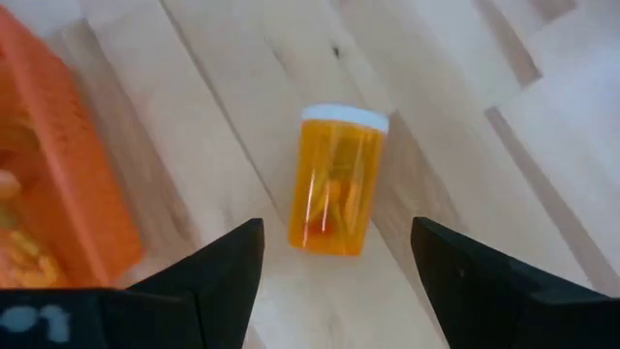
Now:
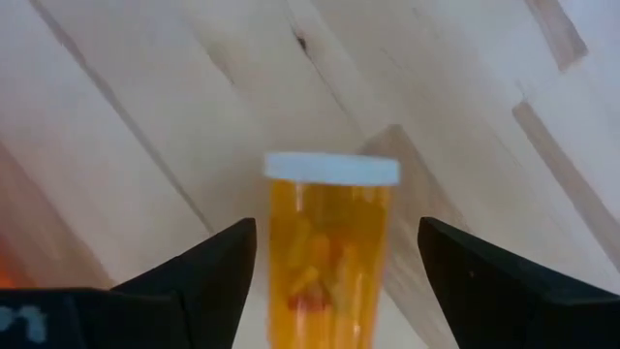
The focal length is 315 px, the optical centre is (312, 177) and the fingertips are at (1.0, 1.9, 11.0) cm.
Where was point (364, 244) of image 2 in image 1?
[364, 185]
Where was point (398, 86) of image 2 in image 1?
[401, 85]
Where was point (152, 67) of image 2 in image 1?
[236, 59]
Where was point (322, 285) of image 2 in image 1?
[330, 212]
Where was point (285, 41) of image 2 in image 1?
[324, 49]
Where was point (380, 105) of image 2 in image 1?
[387, 96]
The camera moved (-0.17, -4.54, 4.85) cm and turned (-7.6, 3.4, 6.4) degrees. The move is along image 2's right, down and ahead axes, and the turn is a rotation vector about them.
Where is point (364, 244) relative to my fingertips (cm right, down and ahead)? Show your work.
Match in image 1: (364, 185)
Lens distortion: small
With the camera's turn undone = (364, 185) rotated by (7.6, -3.4, -6.4) degrees = (343, 138)
Shift in y = 138 - 244 = -106 px
Pixels from centre = 138 - 177 = -39 px
Depth = (focal length * move down - pixels from centre * move ahead) / shift = (315 * (-4.54) - (-39) * 4.85) / (-106) = (-1430.1 - (-189.15)) / (-106) = -1240.95 / (-106) = 11.7 cm
Right of the camera = (x - centre x) * depth / focal length = (364 - 312) * 11.7 / 315 = 1.9 cm
Down from the camera = (y - centre y) * depth / focal length = (244 - 177) * 11.7 / 315 = 2.5 cm
Offset = (right, down, depth) - fingertips = (1.9, 2.5, 11.7) - (1.0, 1.9, 11.0) = (0.9, 0.6, 0.7) cm
Between the fingers? yes
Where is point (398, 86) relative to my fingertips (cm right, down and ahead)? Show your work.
Match in image 1: (401, 85)
Lens distortion: small
With the camera's turn undone = (401, 85) rotated by (7.6, -3.4, -6.4) degrees = (372, 30)
Shift in y = 30 - 86 = -56 px
Pixels from centre = 30 - 177 = -147 px
Depth = (focal length * move down - pixels from centre * move ahead) / shift = (315 * (-4.54) - (-147) * 4.85) / (-56) = (-1430.1 - (-712.95)) / (-56) = -717.15 / (-56) = 12.8 cm
Right of the camera = (x - centre x) * depth / focal length = (398 - 312) * 12.8 / 315 = 3.5 cm
Down from the camera = (y - centre y) * depth / focal length = (86 - 177) * 12.8 / 315 = -3.7 cm
Offset = (right, down, depth) - fingertips = (3.5, -3.7, 12.8) - (1.0, 1.9, 11.0) = (2.5, -5.6, 1.8) cm
Between the fingers? no
